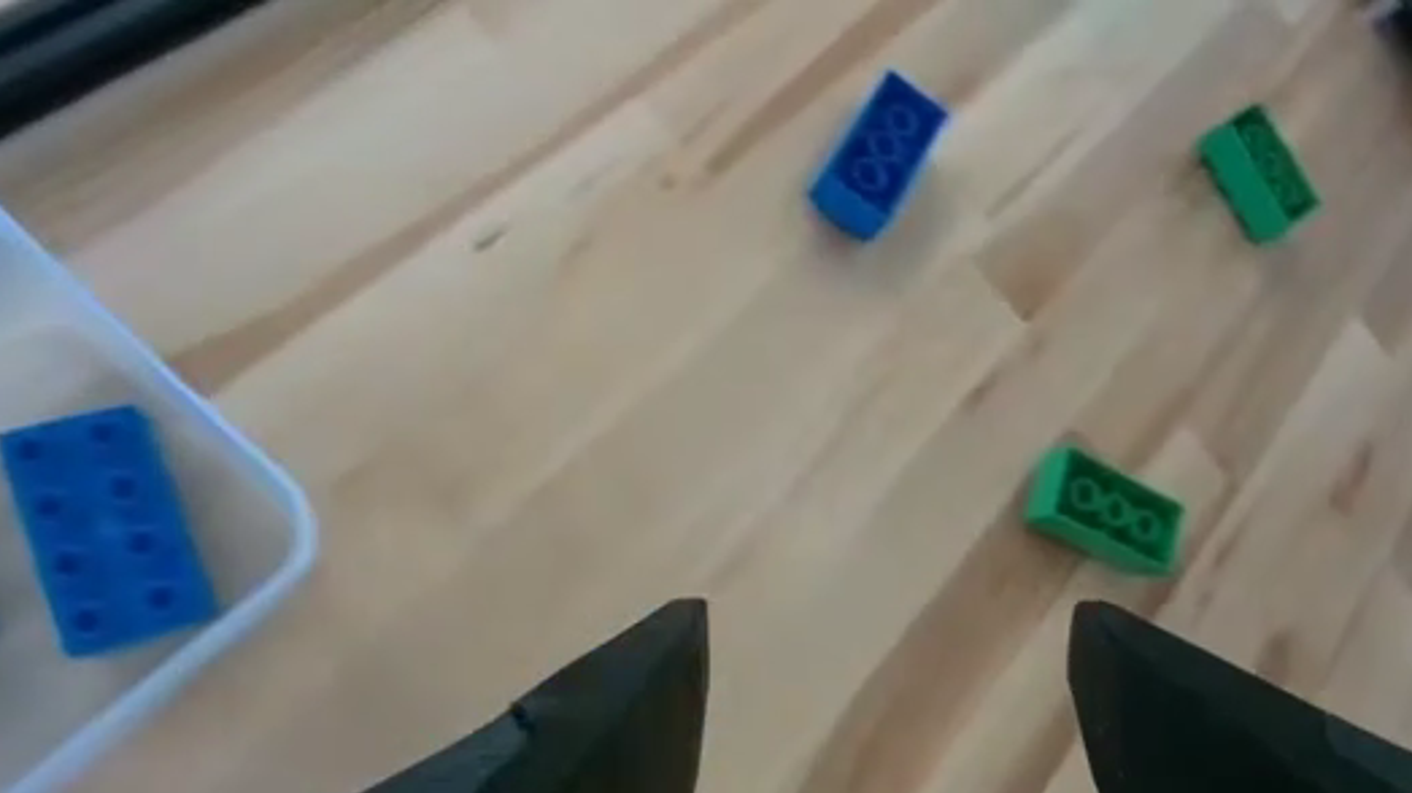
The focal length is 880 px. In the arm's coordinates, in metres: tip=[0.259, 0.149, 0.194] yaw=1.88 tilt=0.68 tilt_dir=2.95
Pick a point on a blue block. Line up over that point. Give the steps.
Blue block: pixel (109, 527)
Where the gripper would land: (635, 681)
Offset right in the picture ~ -0.150 m
Offset up in the picture ~ 0.040 m
Picture right, in the arm's axes = (cos(yaw), sin(yaw)) = (cos(1.88), sin(1.88)) = (-0.304, 0.953)
Picture up, in the arm's axes = (-sin(yaw), cos(yaw)) = (-0.953, -0.304)
Move = offset right * picture right + offset up * picture up = -0.150 * (-0.304, 0.953) + 0.040 * (-0.953, -0.304) = (0.007, -0.155) m
Target = tip + move = (0.259, 0.149) + (0.007, -0.155) = (0.266, -0.006) m
Length of the move = sqrt(0.007**2 + (-0.155)**2) = 0.155 m
Lined up before moving (within 0.02 m)? 0.155 >= 0.02, so no
